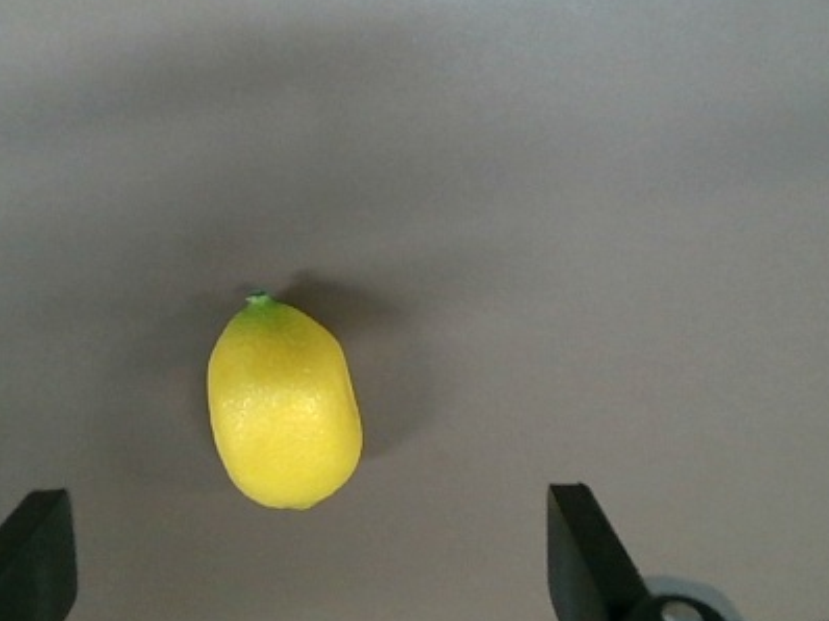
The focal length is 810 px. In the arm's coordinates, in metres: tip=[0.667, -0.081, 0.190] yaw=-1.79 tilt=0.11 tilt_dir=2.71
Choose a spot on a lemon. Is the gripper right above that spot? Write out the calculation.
Lemon: pixel (284, 405)
Going straight down, the gripper lands at: (346, 241)
Gap right in the picture ≈ -0.023 m
Gap up in the picture ≈ -0.050 m
Picture right, in the arm's axes = (cos(yaw), sin(yaw)) = (cos(-1.79), sin(-1.79)) = (-0.217, -0.976)
Picture up, in the arm's axes = (-sin(yaw), cos(yaw)) = (0.976, -0.217)
Move = gap right × picture right + gap up × picture up = -0.023 × (-0.217, -0.976) + (-0.050) × (0.976, -0.217) = (-0.044, 0.033) m
Target = tip + move = (0.667, -0.081) + (-0.044, 0.033) = (0.623, -0.048) m
Length of the move = √((-0.044)² + 0.033²) = 0.055 m
Lined up (within 0.02 m)? 0.055 ≥ 0.02, so no
